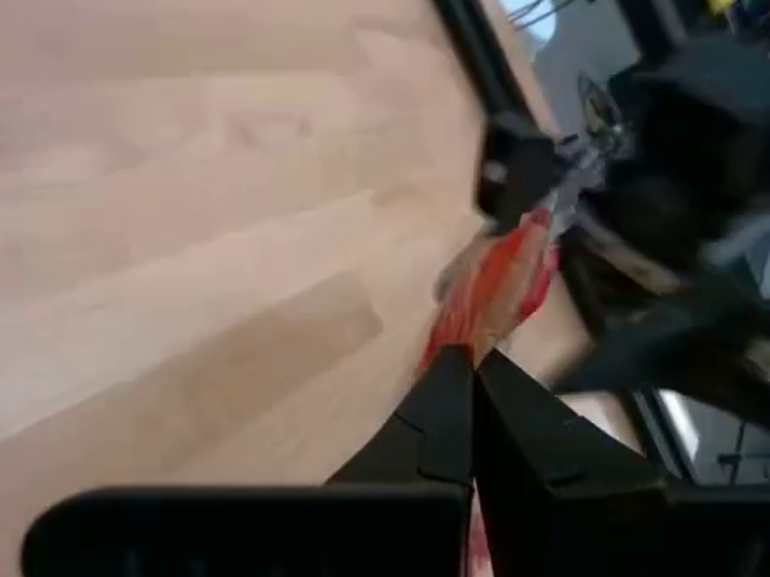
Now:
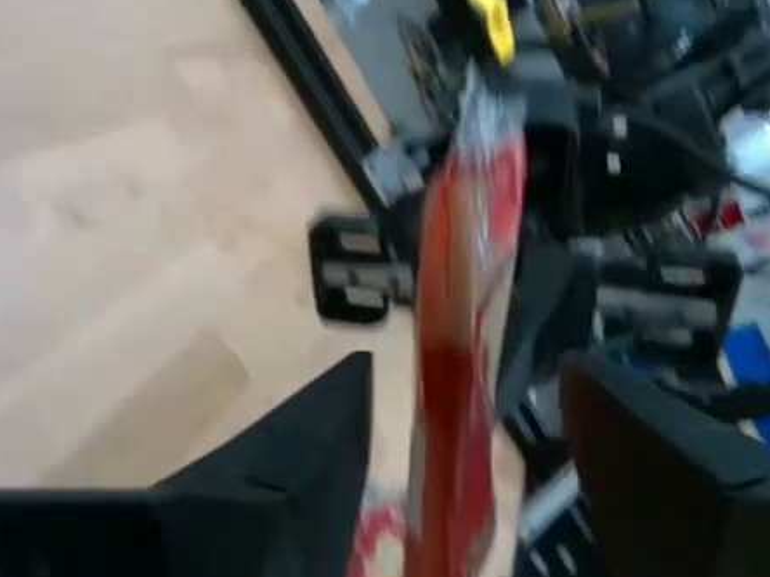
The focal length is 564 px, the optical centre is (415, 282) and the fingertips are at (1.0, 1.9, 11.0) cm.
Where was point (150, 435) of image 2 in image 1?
[273, 354]
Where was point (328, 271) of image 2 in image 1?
[490, 170]
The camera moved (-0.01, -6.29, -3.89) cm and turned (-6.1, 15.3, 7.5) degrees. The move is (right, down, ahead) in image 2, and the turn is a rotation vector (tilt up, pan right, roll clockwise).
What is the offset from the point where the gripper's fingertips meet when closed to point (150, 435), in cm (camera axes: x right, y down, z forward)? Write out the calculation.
In image 1: (273, 354)
Lens distortion: small
Without the rotation = (273, 354) rotated by (6.1, -15.3, -7.5) degrees = (108, 328)
Shift in y = 328 − 435 = -107 px
Pixels from centre = 328 − 282 = 46 px
Depth = (focal length × move down − pixels from centre × move ahead) / shift = (564 × (-6.29) − 46 × (-3.89)) / (-107) = (-3547.56 − (-178.94)) / (-107) = -3368.62 / (-107) = 31.5 cm
Right of the camera ≈ -15.0 cm
Down from the camera ≈ 8.6 cm
From the fingertips = (right, down, depth) − fingertips = (-15.0, 8.6, 31.5) − (1.0, 1.9, 11.0) = (-16.0, 6.7, 20.5) cm
Between the fingers? no
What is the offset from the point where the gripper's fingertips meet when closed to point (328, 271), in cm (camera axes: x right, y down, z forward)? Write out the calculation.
In image 1: (490, 170)
Lens distortion: small
Without the rotation = (490, 170) rotated by (6.1, -15.3, -7.5) degrees = (319, 106)
Shift in y = 106 − 271 = -165 px
Pixels from centre = 106 − 282 = -176 px
Depth = (focal length × move down − pixels from centre × move ahead) / shift = (564 × (-6.29) − (-176) × (-3.89)) / (-165) = (-3547.56 − 684.64) / (-165) = -4232.2 / (-165) = 25.6 cm
Right of the camera = (x − centre x) × depth / focal length = (328 − 415) × 25.6 / 564 = -3.9 cm
Down from the camera = (y − centre y) × depth / focal length = (271 − 282) × 25.6 / 564 = -0.5 cm
From the fingertips = (right, down, depth) − fingertips = (-3.9, -0.5, 25.6) − (1.0, 1.9, 11.0) = (-4.9, -2.4, 14.6) cm
Between the fingers? no
